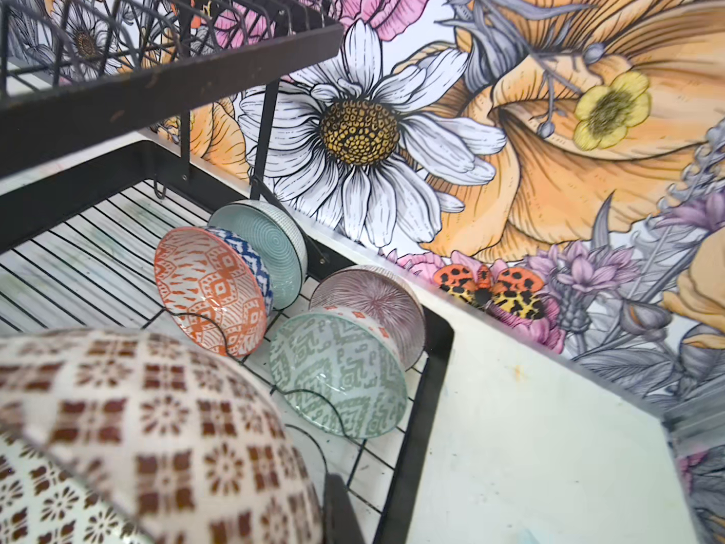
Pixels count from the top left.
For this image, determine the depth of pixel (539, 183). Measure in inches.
17.1 inches
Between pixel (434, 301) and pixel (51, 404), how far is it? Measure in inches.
19.1 inches
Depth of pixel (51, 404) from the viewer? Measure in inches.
1.5 inches
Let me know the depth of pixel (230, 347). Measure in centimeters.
30.5 centimeters
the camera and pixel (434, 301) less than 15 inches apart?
Nope
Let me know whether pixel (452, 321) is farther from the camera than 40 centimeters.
Yep
